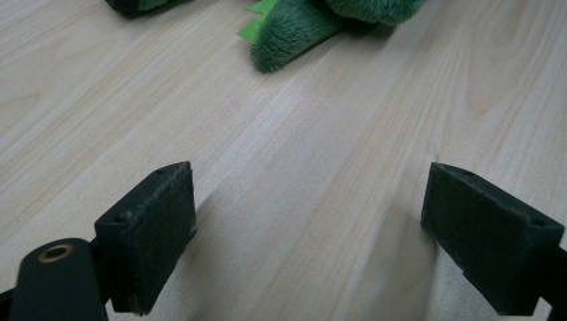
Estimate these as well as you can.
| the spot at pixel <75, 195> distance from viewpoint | 10.7 cm |
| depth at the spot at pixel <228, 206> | 10.6 cm |
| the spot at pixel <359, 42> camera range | 14.6 cm |
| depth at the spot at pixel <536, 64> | 13.9 cm |
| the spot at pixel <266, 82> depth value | 13.4 cm |
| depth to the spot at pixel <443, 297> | 9.2 cm |
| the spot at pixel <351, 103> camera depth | 12.8 cm |
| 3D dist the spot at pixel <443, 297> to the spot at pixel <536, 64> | 12.4 cm |
